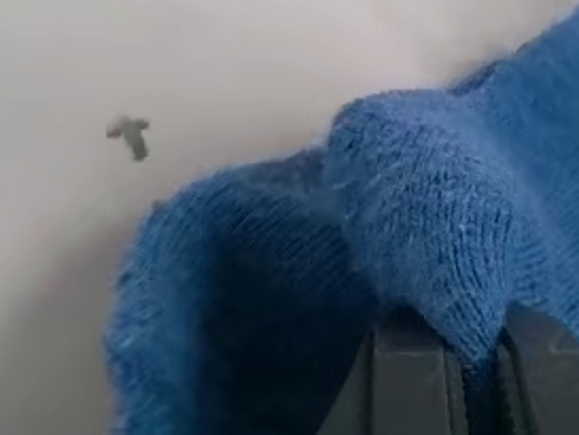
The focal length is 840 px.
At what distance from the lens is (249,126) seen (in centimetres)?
13.7

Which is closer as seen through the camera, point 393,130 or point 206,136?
point 393,130

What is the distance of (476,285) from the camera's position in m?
0.080

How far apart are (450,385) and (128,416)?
3.8 cm

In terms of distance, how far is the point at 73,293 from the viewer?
10.6 centimetres

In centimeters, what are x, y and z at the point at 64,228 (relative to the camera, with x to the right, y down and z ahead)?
(-2.9, 0.1, 11.3)

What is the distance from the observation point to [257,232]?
10.6 cm

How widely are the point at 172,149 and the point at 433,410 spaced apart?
71 millimetres

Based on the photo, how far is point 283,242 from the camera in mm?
105

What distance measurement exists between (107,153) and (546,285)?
6.4 centimetres

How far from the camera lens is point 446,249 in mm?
83

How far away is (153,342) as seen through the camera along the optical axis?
0.305 feet

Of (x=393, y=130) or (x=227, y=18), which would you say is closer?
(x=393, y=130)

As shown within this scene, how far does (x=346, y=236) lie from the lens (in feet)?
0.332

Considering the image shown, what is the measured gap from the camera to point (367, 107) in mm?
106

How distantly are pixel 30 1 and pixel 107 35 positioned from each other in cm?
1.2

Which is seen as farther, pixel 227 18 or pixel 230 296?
pixel 227 18

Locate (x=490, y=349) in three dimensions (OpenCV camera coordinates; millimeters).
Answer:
(19, 12, 77)

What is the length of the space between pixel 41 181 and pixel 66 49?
0.026 metres

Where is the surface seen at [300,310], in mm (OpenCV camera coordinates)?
(1, 11, 102)

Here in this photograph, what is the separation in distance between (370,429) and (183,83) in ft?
0.273
